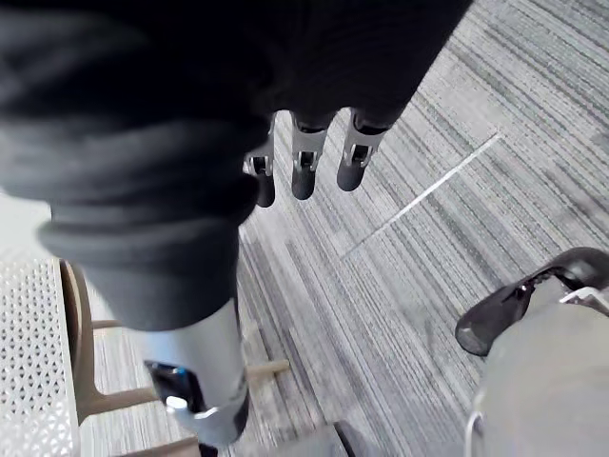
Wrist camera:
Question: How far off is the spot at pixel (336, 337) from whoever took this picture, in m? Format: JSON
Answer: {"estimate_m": 0.594}

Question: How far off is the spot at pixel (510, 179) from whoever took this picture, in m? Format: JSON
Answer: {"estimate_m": 0.411}

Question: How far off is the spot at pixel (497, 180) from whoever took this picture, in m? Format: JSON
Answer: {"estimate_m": 0.422}

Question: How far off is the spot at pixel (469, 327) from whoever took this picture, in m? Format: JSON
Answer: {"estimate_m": 0.413}

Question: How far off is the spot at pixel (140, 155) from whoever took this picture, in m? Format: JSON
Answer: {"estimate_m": 0.040}

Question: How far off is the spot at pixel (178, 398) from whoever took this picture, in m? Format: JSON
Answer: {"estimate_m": 0.065}

